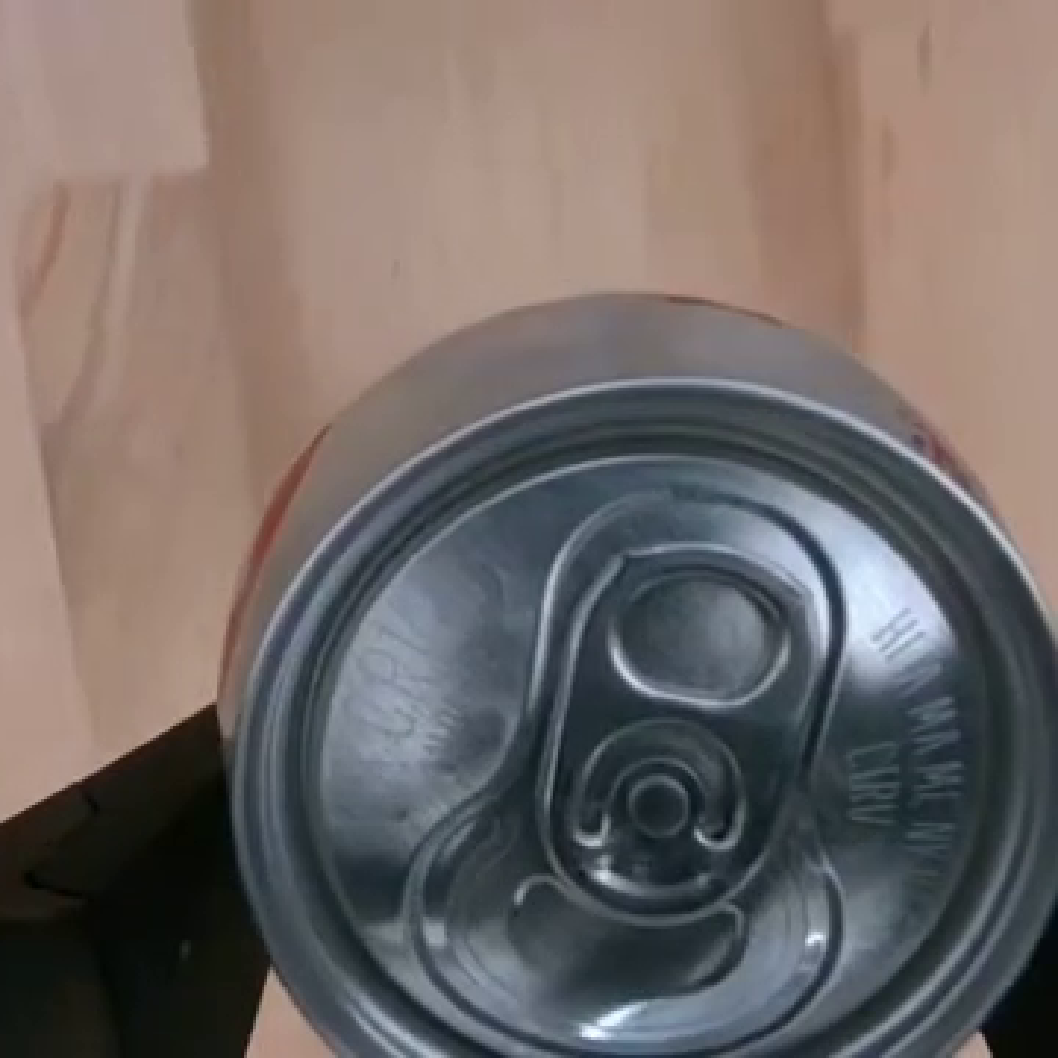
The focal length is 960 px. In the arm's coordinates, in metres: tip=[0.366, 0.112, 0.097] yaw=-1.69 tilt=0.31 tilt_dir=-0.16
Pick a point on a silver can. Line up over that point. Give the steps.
Silver can: pixel (650, 689)
Where the gripper would land: (607, 696)
Error right in the picture ≈ -0.001 m
Error up in the picture ≈ 0.009 m
Picture right, in the arm's axes = (cos(yaw), sin(yaw)) = (cos(-1.69), sin(-1.69)) = (-0.119, -0.993)
Picture up, in the arm's axes = (-sin(yaw), cos(yaw)) = (0.993, -0.119)
Move = error right × picture right + error up × picture up = -0.001 × (-0.119, -0.993) + 0.009 × (0.993, -0.119) = (0.009, 0.000) m
Target = tip + move = (0.366, 0.112) + (0.009, 0.000) = (0.375, 0.112) m
Distance to move = √(0.009² + 0.000²) = 0.009 m
Lined up before moving (within 0.02 m)? 0.009 < 0.02, so yes
